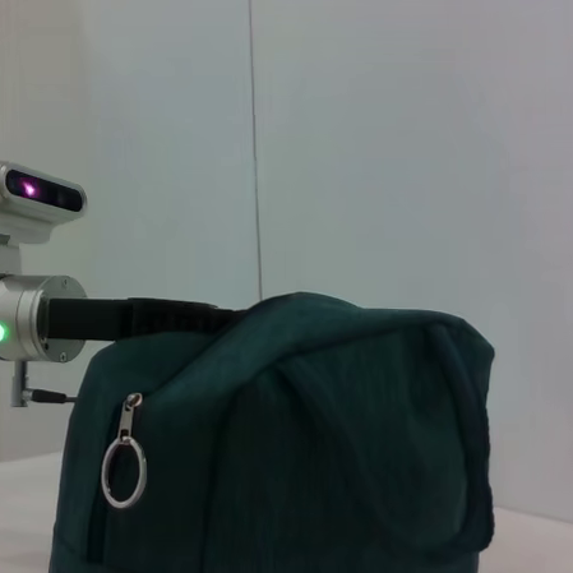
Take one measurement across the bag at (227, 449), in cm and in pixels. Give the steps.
True span ~ 20.9 cm
Opposite edges: (65, 449), (488, 449)
Apparent span = 488 - 65 = 423 px
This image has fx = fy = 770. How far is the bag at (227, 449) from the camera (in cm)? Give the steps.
Distance = focal length * true span / apparent span = 770 * 20.9 / 423 = 38.0 cm
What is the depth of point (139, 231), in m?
1.052
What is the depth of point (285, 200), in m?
0.846
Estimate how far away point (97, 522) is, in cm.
38.4
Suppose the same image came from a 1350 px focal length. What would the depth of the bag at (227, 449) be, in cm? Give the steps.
Distance = focal length * true span / apparent span = 1350 * 20.9 / 423 = 66.7 cm
